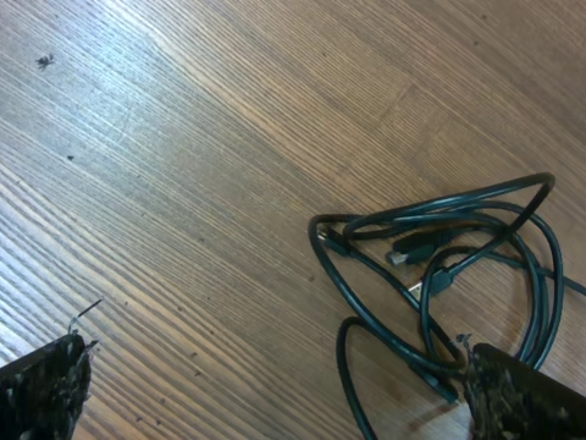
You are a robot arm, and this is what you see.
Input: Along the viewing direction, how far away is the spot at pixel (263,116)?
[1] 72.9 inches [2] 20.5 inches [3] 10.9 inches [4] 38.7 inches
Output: 3
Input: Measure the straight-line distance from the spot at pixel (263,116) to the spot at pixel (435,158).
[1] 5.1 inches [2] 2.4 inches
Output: 1
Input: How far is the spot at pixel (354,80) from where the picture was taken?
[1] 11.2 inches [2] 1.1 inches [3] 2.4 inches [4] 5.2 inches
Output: 1
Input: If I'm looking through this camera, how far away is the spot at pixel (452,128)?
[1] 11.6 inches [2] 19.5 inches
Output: 1
